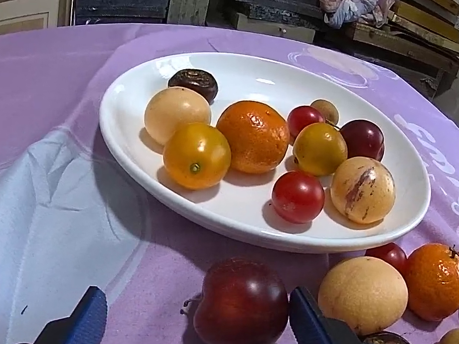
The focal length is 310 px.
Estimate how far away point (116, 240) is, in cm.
16.3
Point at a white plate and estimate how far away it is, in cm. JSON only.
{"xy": [265, 77], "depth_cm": 30.3}
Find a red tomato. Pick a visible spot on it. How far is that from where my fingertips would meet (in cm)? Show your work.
Where the fingertips would meet: at (198, 290), depth: about 13.1 cm
Red tomato: at (298, 195), depth: about 16.0 cm
Ahead = object depth - fingertip depth = 16.0 - 13.1 = 2.9 cm
Right of the fingertips: about 5.4 cm
Down from the fingertips: about -4.3 cm
Straight-line distance = sqrt(ahead^2 + right^2 + down^2) = sqrt(2.9^2 + 5.4^2 + (-4.3)^2) = 7.5 cm
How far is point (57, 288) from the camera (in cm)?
13.8
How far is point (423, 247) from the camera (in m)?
0.148
